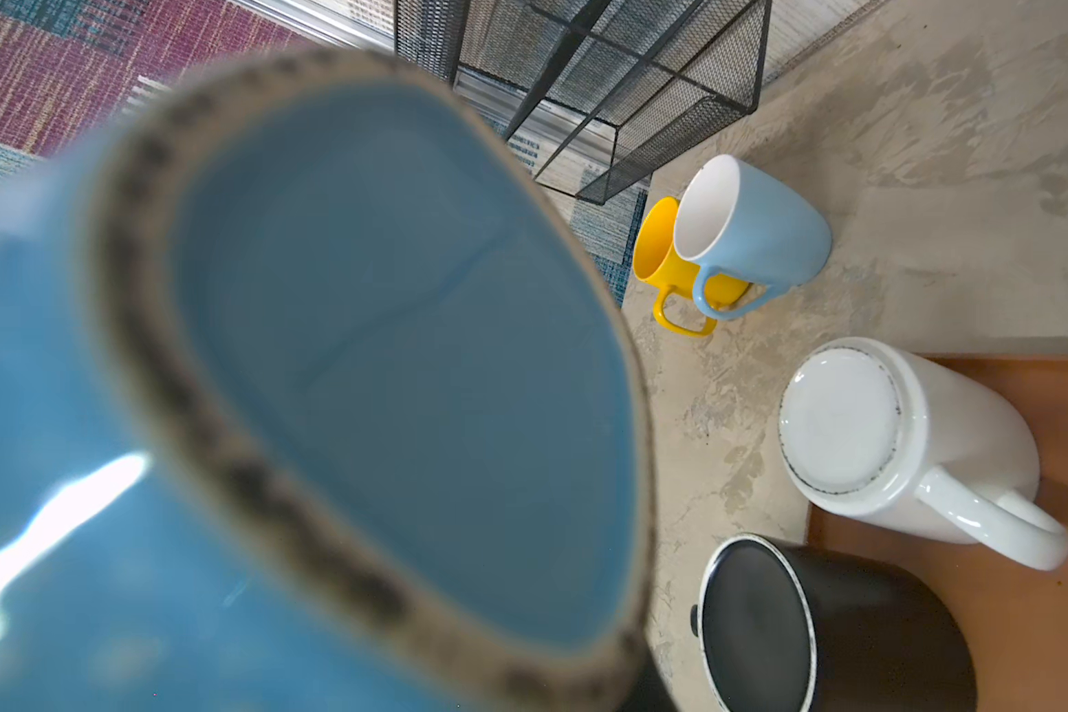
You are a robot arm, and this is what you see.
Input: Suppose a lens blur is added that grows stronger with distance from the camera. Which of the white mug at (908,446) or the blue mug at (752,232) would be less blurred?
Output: the white mug
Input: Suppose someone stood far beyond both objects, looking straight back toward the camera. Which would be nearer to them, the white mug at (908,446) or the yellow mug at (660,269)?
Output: the yellow mug
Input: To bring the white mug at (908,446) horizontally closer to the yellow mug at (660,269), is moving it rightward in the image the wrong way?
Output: yes
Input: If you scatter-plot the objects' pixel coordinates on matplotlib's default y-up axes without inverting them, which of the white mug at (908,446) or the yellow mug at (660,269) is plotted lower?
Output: the yellow mug
